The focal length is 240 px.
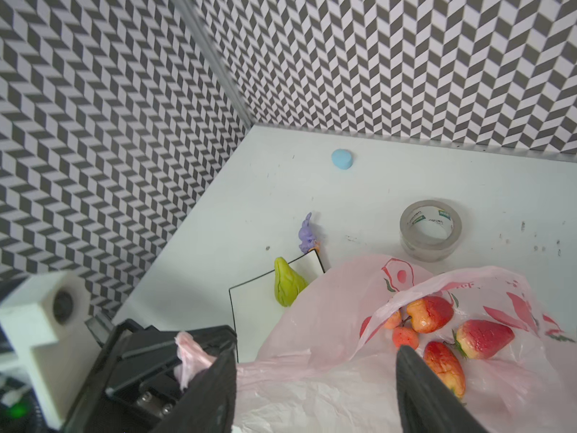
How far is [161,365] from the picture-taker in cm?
17.2

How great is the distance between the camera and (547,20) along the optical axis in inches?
13.27

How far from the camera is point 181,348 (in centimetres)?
17.7

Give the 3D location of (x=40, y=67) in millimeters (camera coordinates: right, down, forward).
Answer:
(-470, -264, 490)

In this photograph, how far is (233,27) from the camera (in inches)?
24.11

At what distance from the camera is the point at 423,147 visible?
1.856ft

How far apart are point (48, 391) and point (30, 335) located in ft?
0.108

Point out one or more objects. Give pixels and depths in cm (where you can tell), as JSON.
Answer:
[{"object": "thin translucent pink plastic bag", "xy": [330, 311]}, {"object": "counter", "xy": [498, 179], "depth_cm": 46.6}]

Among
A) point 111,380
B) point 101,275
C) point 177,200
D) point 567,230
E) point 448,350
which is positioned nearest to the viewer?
point 111,380

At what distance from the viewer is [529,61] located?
14.91 inches

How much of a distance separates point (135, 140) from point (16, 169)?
222 mm

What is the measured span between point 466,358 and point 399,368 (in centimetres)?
33.5

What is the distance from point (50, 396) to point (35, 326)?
0.040 meters

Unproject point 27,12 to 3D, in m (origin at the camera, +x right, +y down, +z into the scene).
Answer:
(-0.462, -0.337, 0.463)

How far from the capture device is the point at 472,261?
1.342ft

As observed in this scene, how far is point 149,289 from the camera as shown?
0.627m

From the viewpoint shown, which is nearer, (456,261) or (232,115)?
(456,261)

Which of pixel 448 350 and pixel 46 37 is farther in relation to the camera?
pixel 46 37
